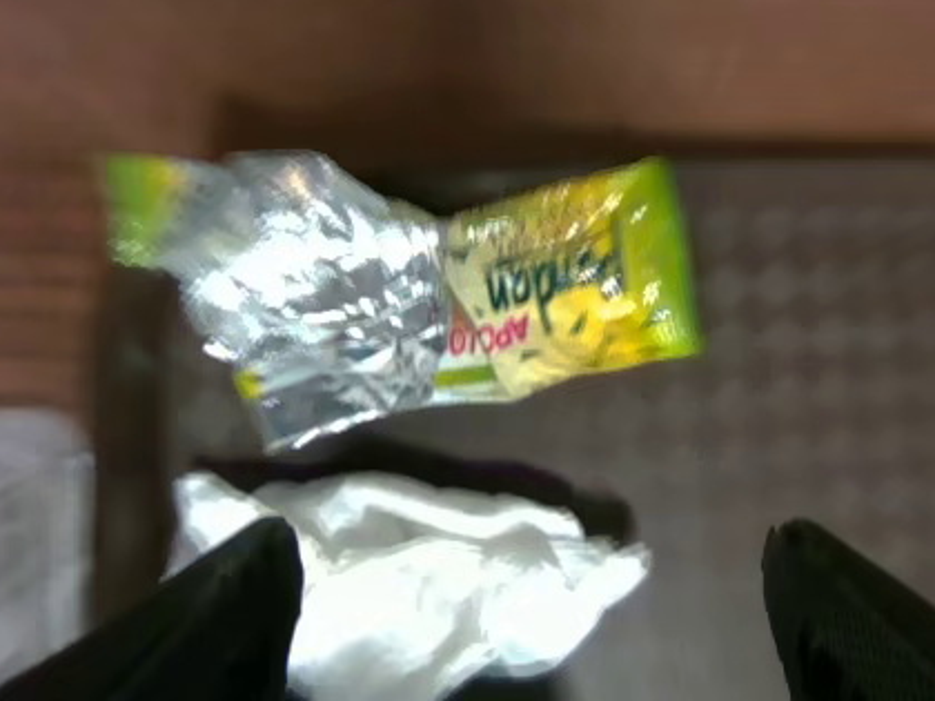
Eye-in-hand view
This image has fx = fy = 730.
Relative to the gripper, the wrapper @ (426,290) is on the left.
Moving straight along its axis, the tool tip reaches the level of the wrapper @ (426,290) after 10.5 centimetres.
